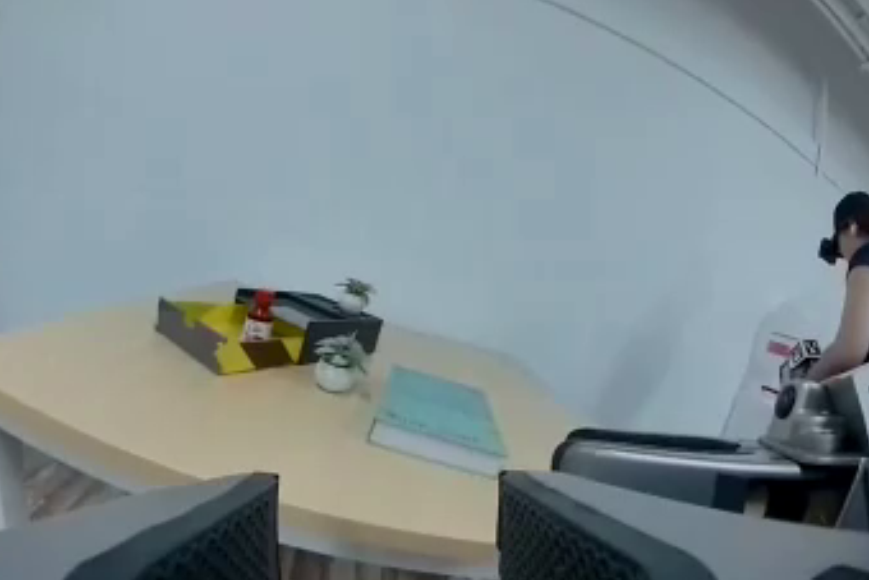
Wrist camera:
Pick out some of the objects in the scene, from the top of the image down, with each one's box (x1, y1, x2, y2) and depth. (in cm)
- small potted plant: [337, 279, 376, 314]; 84.8 cm
- cardboard box: [235, 286, 383, 363]; 80.9 cm
- red bottle: [243, 289, 273, 342]; 61.5 cm
- cardboard box: [156, 299, 304, 376]; 52.2 cm
- small potted plant: [314, 335, 368, 393]; 55.8 cm
- teal book: [368, 365, 506, 475]; 49.9 cm

